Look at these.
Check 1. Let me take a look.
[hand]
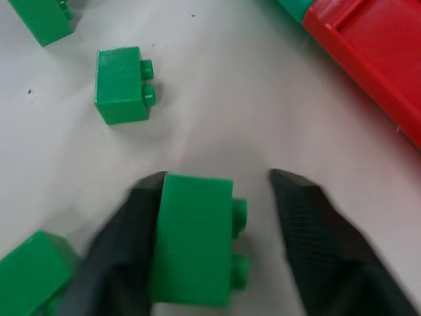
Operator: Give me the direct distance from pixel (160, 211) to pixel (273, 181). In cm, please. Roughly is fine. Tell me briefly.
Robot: 4 centimeters
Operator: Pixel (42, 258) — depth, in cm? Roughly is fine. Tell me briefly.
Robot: Close to 8 centimeters.
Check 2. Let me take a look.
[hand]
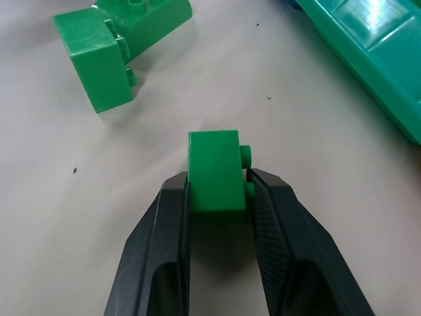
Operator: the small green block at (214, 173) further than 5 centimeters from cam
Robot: yep
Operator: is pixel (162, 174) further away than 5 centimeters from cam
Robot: yep
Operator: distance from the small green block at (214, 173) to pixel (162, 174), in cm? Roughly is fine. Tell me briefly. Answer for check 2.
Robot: Estimated: 3 centimeters.
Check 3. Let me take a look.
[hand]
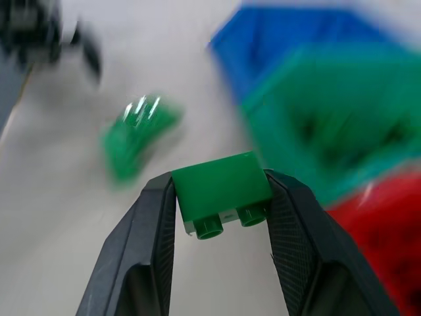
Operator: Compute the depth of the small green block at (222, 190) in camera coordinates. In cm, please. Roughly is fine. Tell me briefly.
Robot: 9 centimeters or so.
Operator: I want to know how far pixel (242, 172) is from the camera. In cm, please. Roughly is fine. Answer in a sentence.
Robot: It's about 9 centimeters away.
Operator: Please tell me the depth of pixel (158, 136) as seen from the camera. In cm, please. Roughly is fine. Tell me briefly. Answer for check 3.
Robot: Depth: 27 centimeters.
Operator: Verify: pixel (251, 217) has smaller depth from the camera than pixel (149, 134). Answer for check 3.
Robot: yep
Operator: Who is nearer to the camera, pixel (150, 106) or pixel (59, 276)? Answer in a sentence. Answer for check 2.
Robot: That would be pixel (59, 276).
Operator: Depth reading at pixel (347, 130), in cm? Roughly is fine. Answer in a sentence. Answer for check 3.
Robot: It's 26 centimeters away.
